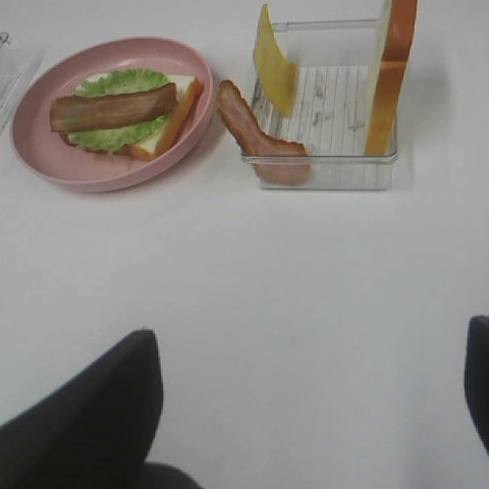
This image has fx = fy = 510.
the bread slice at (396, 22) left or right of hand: right
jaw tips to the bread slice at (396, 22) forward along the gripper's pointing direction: 11.4 in
